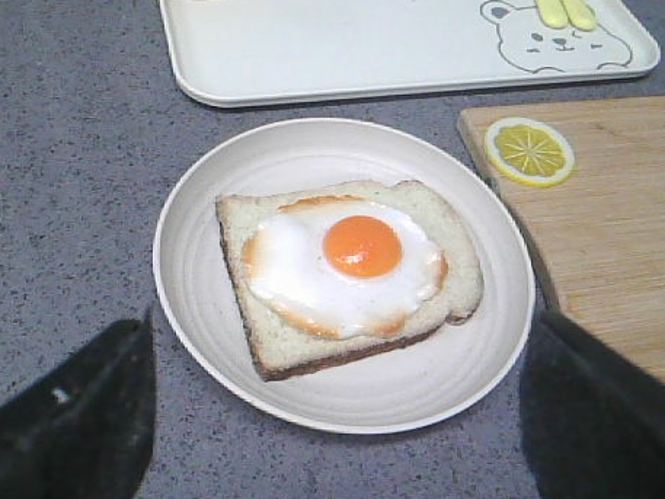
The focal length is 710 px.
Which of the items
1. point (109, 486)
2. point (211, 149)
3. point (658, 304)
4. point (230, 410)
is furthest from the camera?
point (211, 149)

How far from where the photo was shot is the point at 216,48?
49.5 cm

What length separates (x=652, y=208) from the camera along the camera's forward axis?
1.498ft

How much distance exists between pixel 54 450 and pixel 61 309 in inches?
11.76

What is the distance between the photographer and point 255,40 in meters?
0.507

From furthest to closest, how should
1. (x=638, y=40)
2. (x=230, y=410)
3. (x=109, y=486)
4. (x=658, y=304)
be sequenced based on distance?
(x=638, y=40)
(x=658, y=304)
(x=230, y=410)
(x=109, y=486)

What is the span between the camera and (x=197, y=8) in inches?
20.41

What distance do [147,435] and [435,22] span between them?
0.518m

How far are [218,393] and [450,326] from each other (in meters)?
0.126

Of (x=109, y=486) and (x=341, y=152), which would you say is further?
(x=341, y=152)

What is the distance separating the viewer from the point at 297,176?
42.8 centimetres

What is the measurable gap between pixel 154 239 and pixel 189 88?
13.6cm

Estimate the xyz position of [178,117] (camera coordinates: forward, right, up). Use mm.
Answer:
(451, -98, 84)

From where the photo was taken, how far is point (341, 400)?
34.8 centimetres

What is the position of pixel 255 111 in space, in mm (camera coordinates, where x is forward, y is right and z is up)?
(466, -51, 91)

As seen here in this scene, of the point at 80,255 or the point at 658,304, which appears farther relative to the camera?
the point at 658,304

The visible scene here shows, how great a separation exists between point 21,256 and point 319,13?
294 mm

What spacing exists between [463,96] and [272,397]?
0.912 feet

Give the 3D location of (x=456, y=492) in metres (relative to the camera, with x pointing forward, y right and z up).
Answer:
(0.334, 0.056, -0.109)

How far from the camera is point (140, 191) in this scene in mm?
411

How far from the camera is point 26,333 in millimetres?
348

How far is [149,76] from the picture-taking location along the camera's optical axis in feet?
1.539

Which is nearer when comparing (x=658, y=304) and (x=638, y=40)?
(x=658, y=304)
